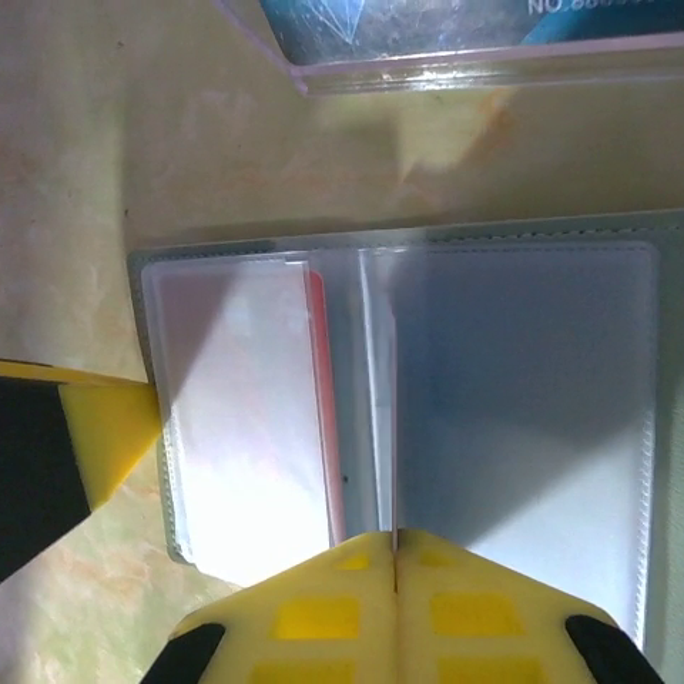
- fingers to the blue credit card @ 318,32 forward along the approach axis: 59 millimeters
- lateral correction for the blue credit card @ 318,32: left
